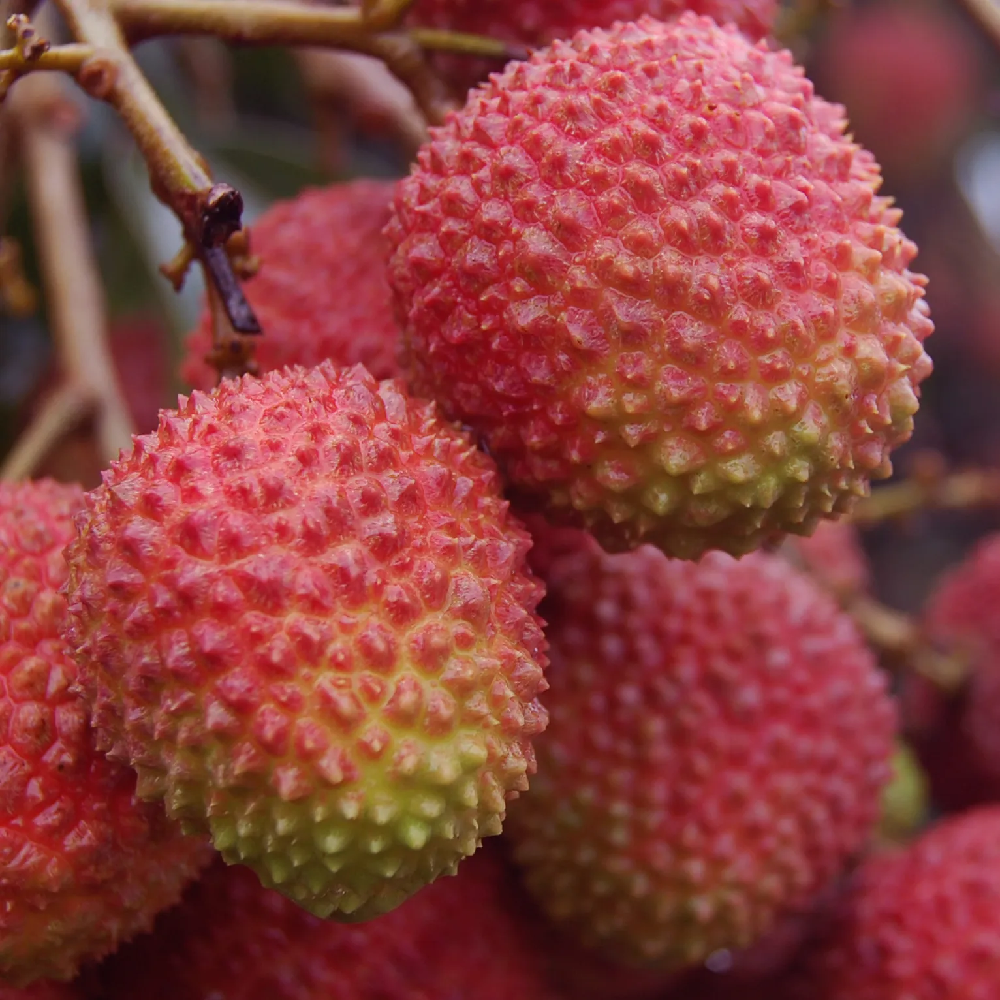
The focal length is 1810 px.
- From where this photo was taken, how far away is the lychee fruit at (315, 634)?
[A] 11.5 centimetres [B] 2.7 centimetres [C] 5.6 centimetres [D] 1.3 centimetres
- [A]
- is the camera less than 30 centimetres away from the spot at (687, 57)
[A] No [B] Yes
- [B]
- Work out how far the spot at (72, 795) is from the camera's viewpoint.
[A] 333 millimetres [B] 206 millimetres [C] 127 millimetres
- [C]
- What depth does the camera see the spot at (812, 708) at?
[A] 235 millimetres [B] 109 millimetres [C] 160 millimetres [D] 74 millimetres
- [C]
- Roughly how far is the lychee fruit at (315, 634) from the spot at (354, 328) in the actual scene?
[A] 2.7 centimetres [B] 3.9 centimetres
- [B]
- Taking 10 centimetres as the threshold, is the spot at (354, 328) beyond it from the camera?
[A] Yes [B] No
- [A]
